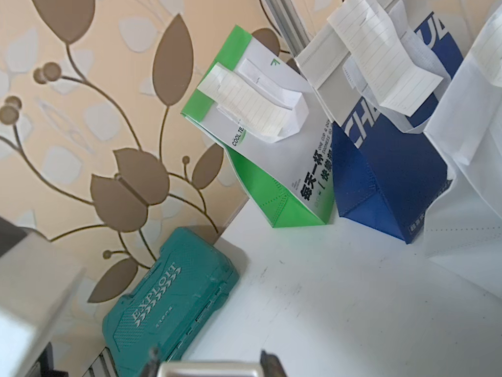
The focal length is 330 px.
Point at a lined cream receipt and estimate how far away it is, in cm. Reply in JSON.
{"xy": [401, 84], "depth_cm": 35.8}
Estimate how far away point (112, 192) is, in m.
0.61
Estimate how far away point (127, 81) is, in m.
0.59
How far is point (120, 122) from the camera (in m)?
0.59
